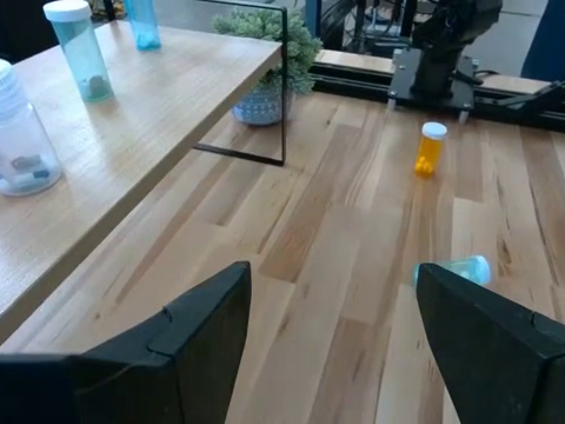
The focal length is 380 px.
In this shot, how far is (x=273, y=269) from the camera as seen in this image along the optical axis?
0.354 metres

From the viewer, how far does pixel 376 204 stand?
417 mm

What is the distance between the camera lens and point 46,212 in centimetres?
19.8

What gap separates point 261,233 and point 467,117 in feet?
1.258

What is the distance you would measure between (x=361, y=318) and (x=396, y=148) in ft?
0.876

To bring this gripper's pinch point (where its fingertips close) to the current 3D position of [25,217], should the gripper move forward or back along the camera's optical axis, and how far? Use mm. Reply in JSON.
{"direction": "forward", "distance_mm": 87}

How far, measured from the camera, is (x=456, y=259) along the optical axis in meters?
0.356

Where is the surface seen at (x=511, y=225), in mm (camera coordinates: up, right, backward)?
(-14, 244, -389)

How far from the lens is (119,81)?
31.2 cm

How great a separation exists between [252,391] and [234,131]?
0.358 meters

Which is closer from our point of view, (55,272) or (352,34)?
(55,272)

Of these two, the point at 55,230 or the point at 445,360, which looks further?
the point at 55,230

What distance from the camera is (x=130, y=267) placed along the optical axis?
35.9 centimetres

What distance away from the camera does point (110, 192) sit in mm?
209

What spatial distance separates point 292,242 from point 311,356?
0.120 m

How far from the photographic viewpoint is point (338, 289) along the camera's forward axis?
33.6 cm

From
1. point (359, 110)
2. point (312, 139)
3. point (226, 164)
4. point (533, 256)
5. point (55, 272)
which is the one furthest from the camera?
point (359, 110)

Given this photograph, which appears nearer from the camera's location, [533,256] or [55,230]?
[55,230]

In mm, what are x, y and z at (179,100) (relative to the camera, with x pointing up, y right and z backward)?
(82, -75, -286)

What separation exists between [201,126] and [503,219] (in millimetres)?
328

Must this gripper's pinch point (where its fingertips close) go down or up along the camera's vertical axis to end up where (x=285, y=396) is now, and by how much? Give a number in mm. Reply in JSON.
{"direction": "down", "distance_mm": 111}

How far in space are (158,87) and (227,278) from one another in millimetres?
253

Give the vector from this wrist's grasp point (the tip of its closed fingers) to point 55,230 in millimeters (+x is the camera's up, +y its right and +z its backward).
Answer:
(11, -125, -80)

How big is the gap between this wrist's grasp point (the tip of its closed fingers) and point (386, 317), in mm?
227

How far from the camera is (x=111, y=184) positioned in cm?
21.4

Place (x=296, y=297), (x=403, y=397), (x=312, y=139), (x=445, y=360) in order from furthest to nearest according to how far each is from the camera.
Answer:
1. (x=312, y=139)
2. (x=296, y=297)
3. (x=403, y=397)
4. (x=445, y=360)

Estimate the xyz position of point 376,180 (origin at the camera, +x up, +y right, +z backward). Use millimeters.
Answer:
(37, 112, -449)
